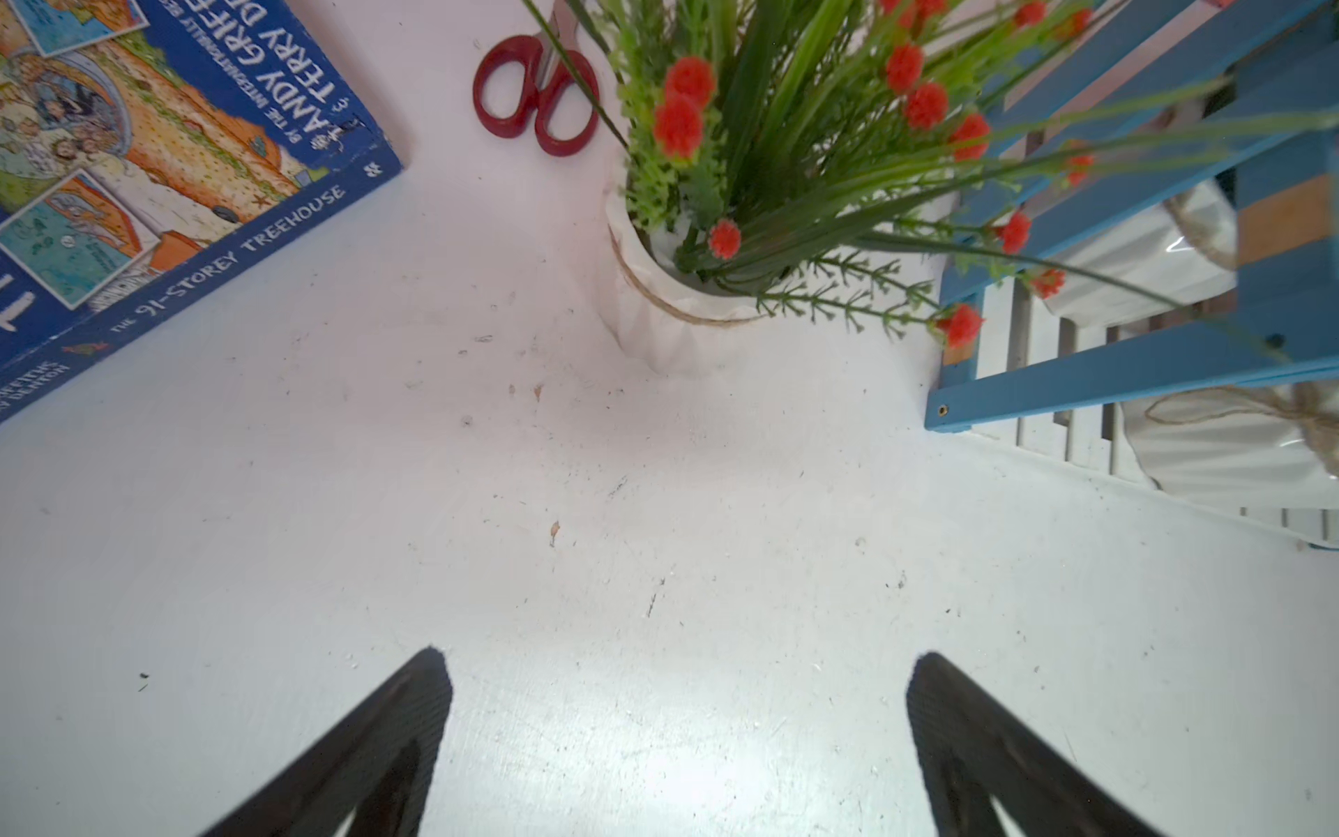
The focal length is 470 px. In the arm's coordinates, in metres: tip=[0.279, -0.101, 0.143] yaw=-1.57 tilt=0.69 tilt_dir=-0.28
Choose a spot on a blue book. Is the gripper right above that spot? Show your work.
Blue book: at (188, 134)
Spot straight below the gripper: (609, 581)
Offset right in the image ≈ -0.179 m
Offset up in the image ≈ 0.173 m
Image right, in the arm's axes = (cos(yaw), sin(yaw)) = (cos(-1.57), sin(-1.57)) = (0.001, -1.000)
Image up, in the arm's axes = (-sin(yaw), cos(yaw)) = (1.000, 0.001)
Move = offset right × image right + offset up × image up = -0.179 × (0.001, -1.000) + 0.173 × (1.000, 0.001) = (0.173, 0.179) m
Target = tip + move = (0.279, -0.101) + (0.173, 0.179) = (0.452, 0.078) m
Length of the move = √(0.173² + 0.179²) = 0.249 m
Lined up (within 0.02 m)? 0.249 ≥ 0.02, so no
